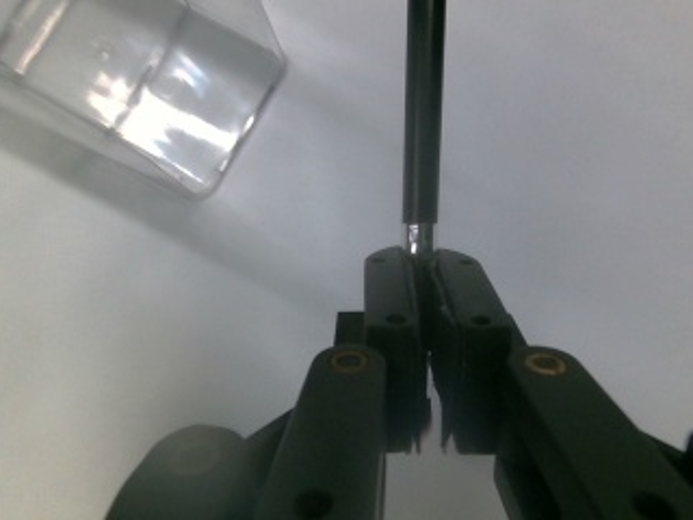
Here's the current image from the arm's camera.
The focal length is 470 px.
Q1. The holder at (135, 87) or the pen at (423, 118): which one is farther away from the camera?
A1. the holder

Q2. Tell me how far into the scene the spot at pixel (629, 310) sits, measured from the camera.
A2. 139 mm

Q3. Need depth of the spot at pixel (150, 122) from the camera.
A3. 164 mm

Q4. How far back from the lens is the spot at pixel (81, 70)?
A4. 169 mm

